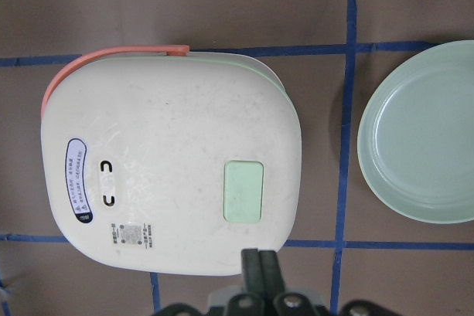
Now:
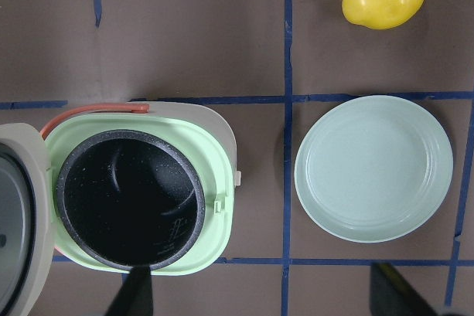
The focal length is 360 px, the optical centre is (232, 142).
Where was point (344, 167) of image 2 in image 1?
[417, 132]
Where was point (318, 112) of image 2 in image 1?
[387, 64]
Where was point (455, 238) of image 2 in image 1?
out of view
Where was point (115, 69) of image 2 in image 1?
[138, 14]
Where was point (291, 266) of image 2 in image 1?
[344, 249]
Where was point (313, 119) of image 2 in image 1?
[381, 73]
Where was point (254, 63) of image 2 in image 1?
[310, 3]
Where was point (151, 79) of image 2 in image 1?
[182, 27]
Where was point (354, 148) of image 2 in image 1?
[431, 109]
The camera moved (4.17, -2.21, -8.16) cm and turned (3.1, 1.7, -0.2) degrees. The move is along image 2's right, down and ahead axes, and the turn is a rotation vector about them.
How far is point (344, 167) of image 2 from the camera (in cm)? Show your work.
Same point in image 1: (417, 132)
Lens distortion: small
Corrected for the turn = (417, 132) rotated by (-3.1, -1.7, 0.2) degrees = (404, 152)
Shift in x = 404 - 344 = 60 px
Pixels from centre = 404 - 232 = 172 px
Depth = (focal length · move right - pixels from centre · move ahead) / shift = (360 · 4.17 - 172 · (-8.16)) / 60 = (1501.2 - (-1403.52)) / 60 = 2904.72 / 60 = 48.4 cm
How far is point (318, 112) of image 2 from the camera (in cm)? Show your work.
Same point in image 1: (387, 64)
Lens distortion: small
Corrected for the turn = (387, 64) rotated by (-3.1, -1.7, 0.2) degrees = (373, 86)
Shift in x = 373 - 318 = 55 px
Pixels from centre = 373 - 232 = 141 px
Depth = (focal length · move right - pixels from centre · move ahead) / shift = (360 · 4.17 - 141 · (-8.16)) / 55 = (1501.2 - (-1150.56)) / 55 = 2651.76 / 55 = 48.2 cm
